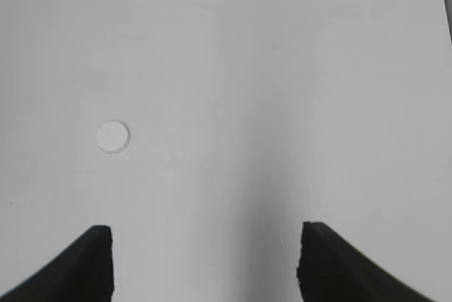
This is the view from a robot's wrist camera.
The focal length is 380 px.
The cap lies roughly 378 mm from the fingertips.
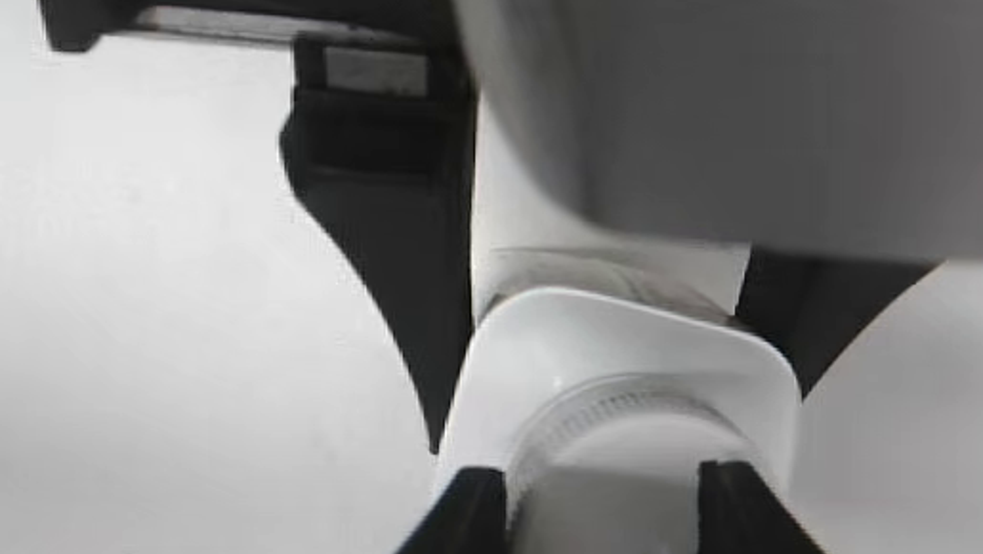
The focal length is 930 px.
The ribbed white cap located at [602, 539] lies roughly 9 mm from the fingertips.
